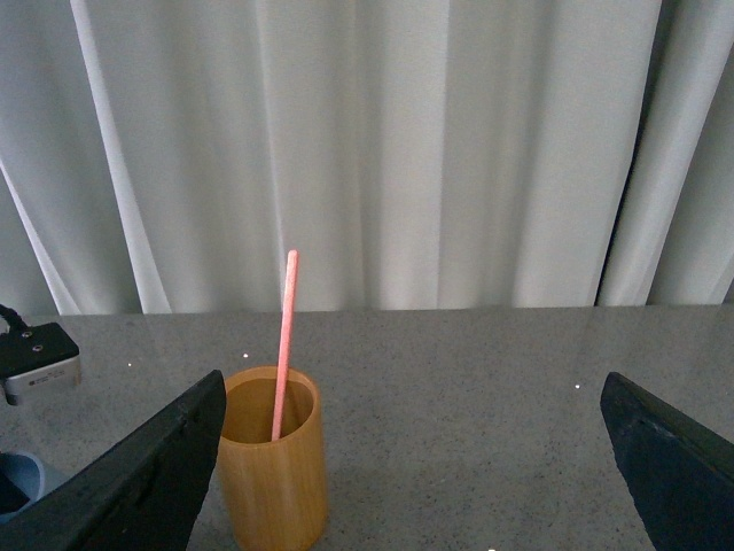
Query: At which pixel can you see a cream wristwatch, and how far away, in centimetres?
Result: I can't answer that: there isn't a cream wristwatch in the photo.
Query: From the camera, how far is the curtain @ (459,149)?
Result: About 54.1 cm
